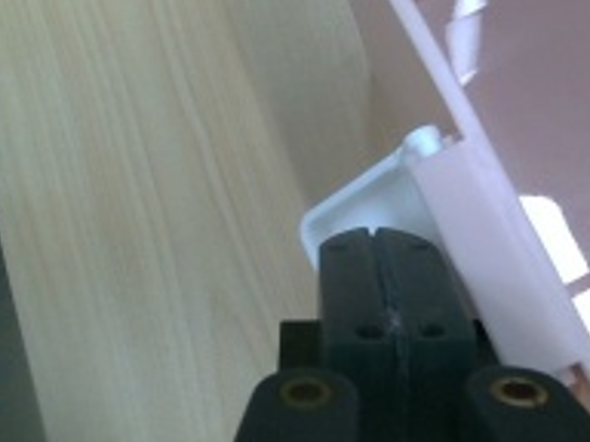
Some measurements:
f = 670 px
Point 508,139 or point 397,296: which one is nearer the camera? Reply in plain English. Point 397,296 is nearer.
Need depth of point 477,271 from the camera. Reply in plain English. Its depth is about 0.087 m.
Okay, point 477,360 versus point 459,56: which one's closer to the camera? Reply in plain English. Should be point 477,360.
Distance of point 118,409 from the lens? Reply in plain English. 0.226 m or so.
